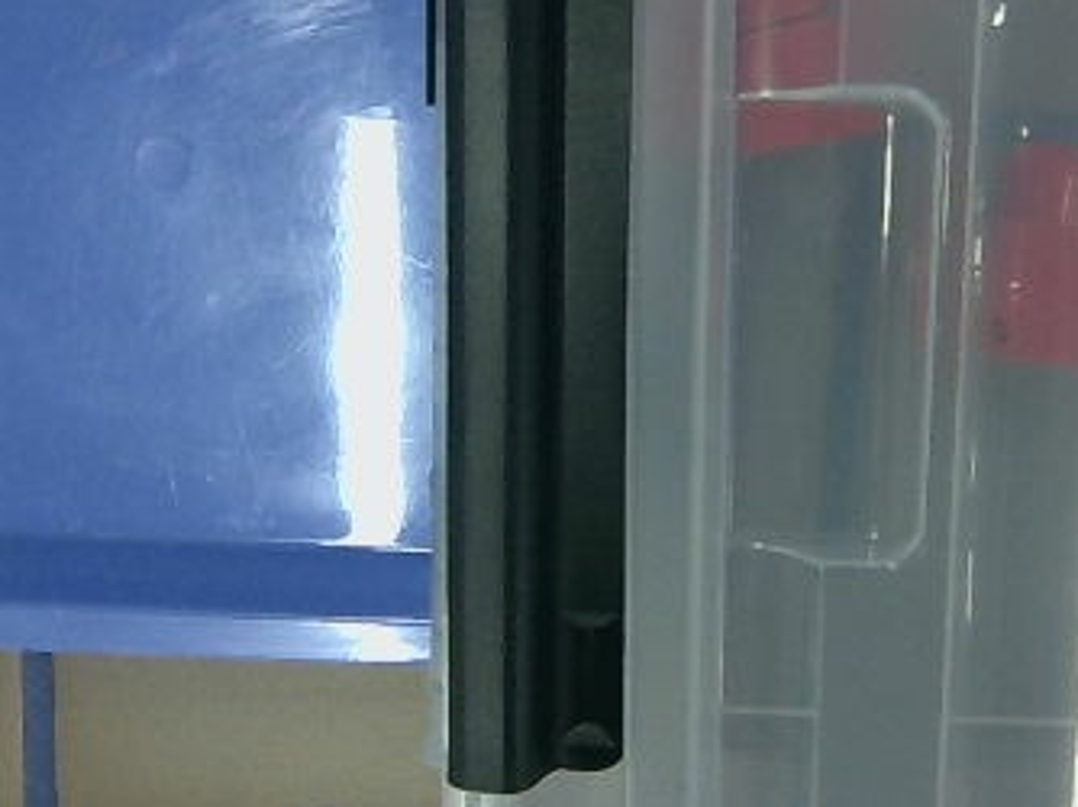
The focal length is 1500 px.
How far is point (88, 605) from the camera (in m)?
0.412
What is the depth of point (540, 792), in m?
0.268
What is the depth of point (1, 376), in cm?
42.5
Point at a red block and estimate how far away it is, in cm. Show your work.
Pixel: (1040, 250)
Edge pixels: (1032, 364), (1057, 146)
Span in the image = sqrt((1057 - 1032)^2 + (364 - 146)^2) = 219 px
Actual span ≈ 6.1 cm
Depth = focal length * actual span / span in the image = 1500 * 6.1 / 219 = 41.8 cm
